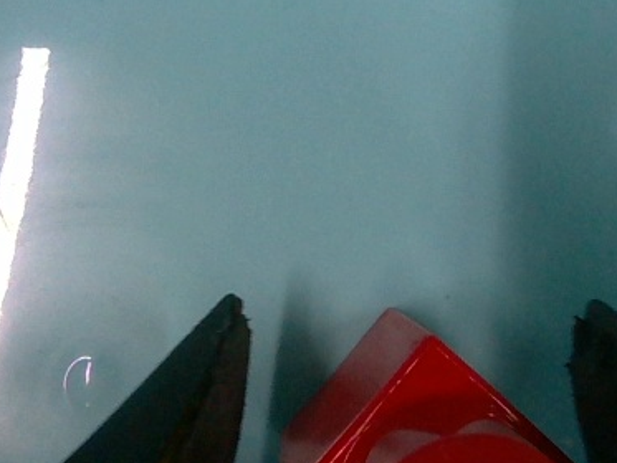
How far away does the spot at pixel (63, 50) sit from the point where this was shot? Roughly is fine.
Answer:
Somewhere near 124 mm.
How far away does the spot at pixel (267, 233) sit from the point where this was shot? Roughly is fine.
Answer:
Somewhere near 124 mm.
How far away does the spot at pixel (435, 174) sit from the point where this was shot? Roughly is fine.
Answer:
Somewhere near 126 mm.
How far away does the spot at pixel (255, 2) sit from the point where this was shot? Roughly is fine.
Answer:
Somewhere near 126 mm.
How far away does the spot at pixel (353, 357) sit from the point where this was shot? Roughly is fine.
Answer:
Somewhere near 118 mm.
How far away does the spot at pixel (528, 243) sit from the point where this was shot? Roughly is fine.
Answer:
Somewhere near 126 mm.
